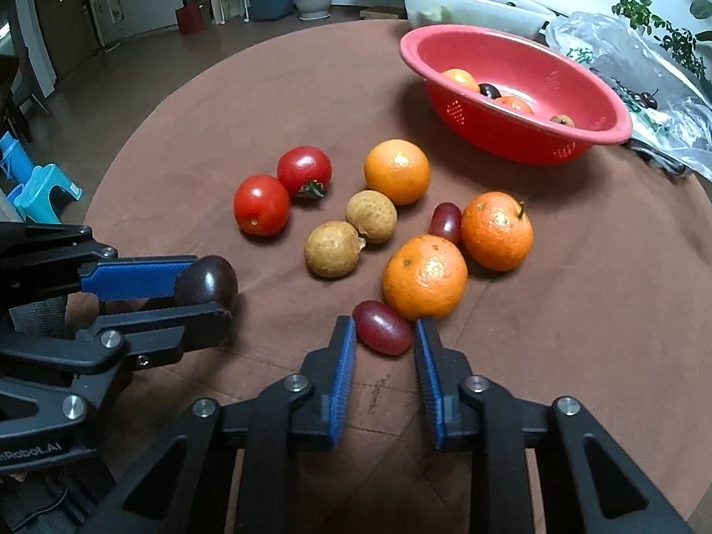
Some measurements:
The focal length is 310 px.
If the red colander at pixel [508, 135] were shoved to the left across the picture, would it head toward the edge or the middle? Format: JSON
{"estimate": "the middle"}
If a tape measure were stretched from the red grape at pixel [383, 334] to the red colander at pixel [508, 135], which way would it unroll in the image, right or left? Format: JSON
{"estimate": "right"}
